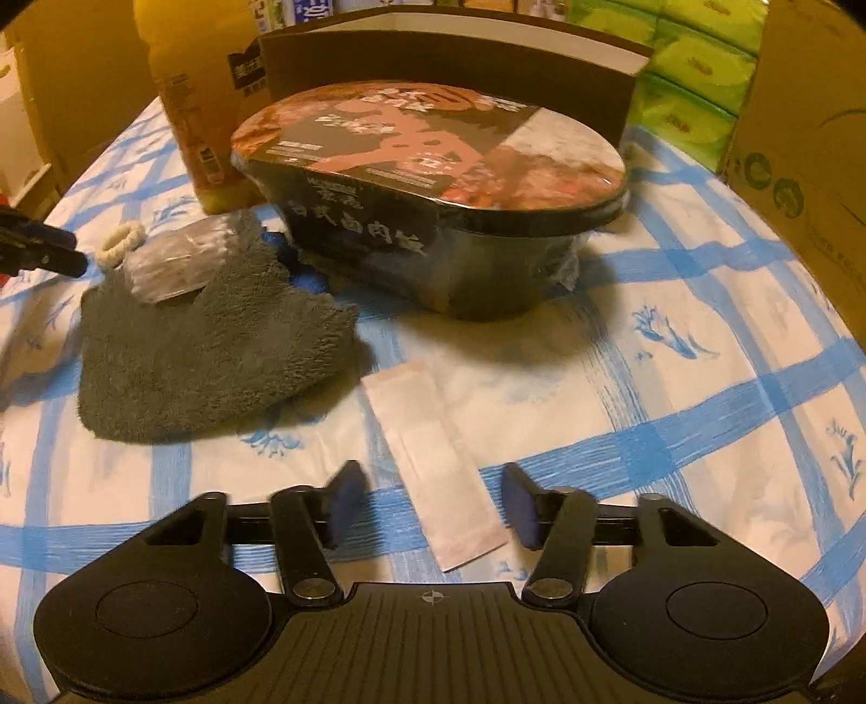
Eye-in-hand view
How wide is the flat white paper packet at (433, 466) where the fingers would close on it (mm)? 30 mm
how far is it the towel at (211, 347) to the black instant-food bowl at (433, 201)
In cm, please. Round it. 12 cm
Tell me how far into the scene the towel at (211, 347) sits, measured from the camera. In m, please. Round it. 0.17 m
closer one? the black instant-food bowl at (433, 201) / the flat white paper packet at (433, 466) the black instant-food bowl
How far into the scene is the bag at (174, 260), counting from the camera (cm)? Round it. 19 cm
